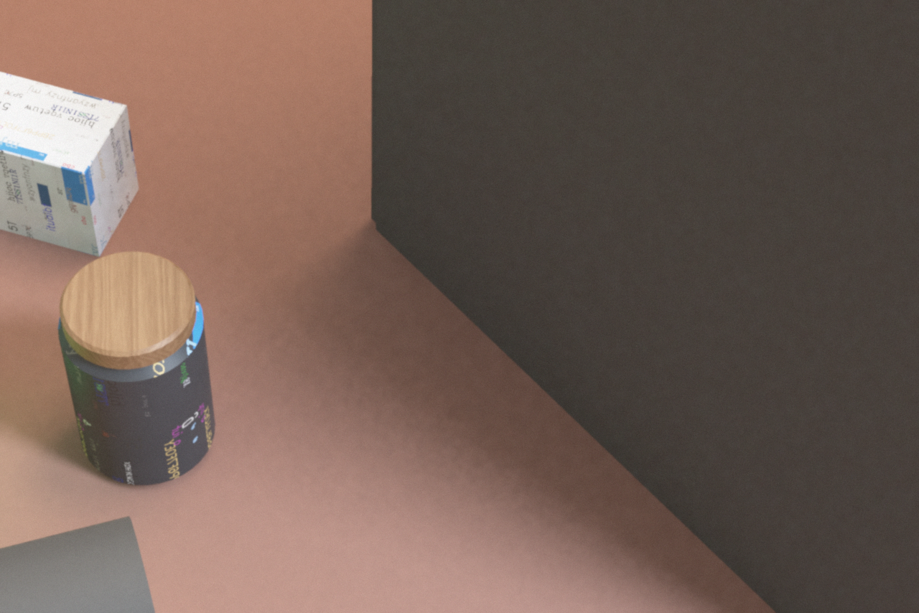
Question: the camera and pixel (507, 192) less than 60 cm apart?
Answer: no

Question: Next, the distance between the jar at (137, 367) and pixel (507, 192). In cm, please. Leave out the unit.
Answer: 22.3

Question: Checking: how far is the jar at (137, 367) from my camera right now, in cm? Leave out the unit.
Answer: 96.2

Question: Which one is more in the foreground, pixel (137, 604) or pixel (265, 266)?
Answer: pixel (137, 604)

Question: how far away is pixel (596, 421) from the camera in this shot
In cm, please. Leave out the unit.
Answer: 106.9

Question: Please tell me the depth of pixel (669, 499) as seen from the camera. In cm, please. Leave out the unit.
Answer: 104.7

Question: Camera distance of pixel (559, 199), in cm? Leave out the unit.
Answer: 97.5

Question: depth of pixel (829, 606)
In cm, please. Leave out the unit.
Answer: 96.7

